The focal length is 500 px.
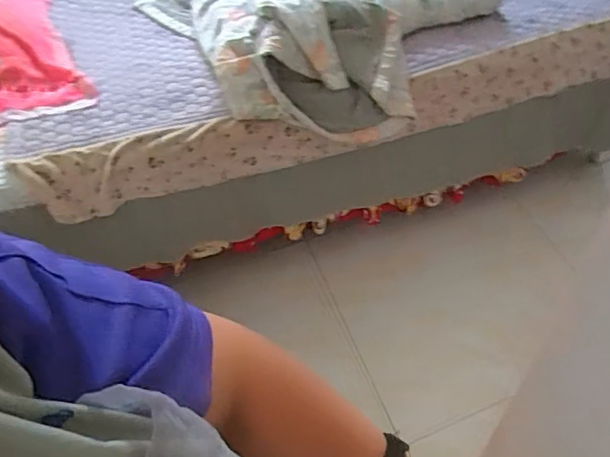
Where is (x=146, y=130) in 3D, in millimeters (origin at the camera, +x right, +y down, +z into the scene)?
(-353, -222, 1256)

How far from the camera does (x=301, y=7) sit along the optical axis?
1.195 metres

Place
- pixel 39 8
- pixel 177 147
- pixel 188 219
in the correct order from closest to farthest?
pixel 177 147, pixel 188 219, pixel 39 8

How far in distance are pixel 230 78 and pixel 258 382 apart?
3.338ft

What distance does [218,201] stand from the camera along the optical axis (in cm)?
135.1

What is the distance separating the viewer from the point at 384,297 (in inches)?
67.13

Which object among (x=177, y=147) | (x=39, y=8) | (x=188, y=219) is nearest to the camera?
(x=177, y=147)

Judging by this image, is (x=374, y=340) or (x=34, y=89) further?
(x=374, y=340)

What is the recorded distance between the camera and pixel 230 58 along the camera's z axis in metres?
1.257

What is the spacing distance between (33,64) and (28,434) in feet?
4.587

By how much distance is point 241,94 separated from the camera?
1.258m

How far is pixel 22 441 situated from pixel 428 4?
4.556 ft

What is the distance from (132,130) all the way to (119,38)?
1.483 ft

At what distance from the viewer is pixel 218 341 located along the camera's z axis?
1.165 feet

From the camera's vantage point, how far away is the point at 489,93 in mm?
1354

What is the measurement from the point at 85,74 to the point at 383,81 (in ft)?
2.477

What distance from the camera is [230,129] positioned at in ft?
4.100

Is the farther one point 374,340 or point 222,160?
point 374,340

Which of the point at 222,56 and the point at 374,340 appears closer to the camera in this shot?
the point at 222,56

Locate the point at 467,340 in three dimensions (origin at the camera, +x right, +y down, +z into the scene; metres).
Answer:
(0.542, 0.372, 1.571)

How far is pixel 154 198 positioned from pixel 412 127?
67.6cm

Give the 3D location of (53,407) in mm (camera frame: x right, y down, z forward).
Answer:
(-96, 71, 211)

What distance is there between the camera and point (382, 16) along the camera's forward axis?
4.013 ft
